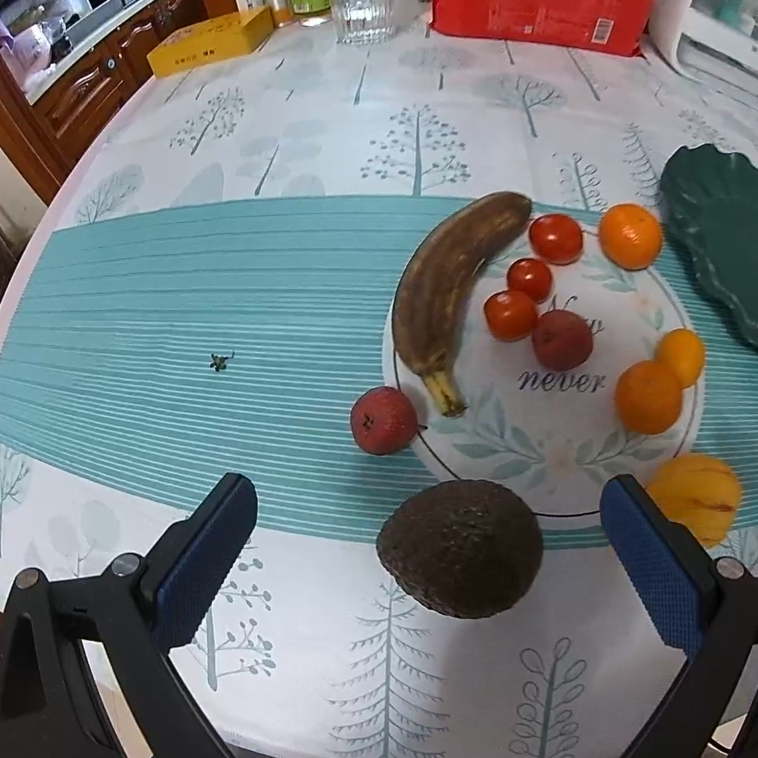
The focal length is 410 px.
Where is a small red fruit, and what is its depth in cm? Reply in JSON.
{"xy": [383, 421], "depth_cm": 19.0}
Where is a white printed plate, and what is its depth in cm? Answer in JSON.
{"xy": [567, 451], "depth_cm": 20.8}
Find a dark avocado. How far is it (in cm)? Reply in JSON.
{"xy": [460, 548], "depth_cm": 13.7}
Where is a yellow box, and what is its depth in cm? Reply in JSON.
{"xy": [212, 42], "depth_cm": 38.8}
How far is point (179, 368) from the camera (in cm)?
23.0
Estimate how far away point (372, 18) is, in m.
0.377
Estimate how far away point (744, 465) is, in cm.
19.8
